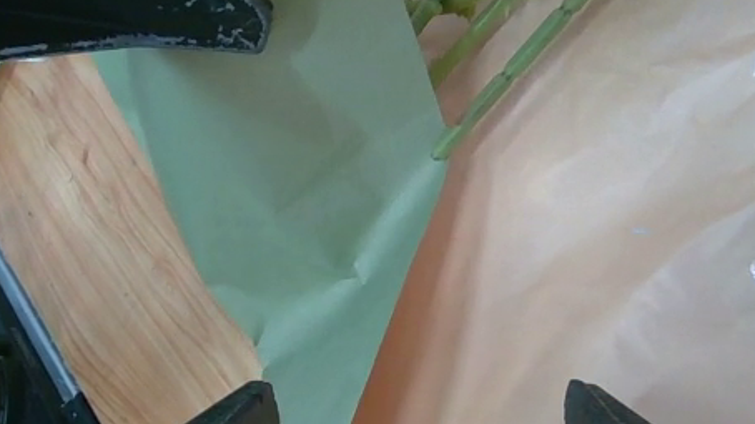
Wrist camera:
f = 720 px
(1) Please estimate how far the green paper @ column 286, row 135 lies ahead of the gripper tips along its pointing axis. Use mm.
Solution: 84 millimetres from the fingertips.
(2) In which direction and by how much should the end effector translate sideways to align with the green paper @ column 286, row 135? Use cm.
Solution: Probably 3 centimetres left.
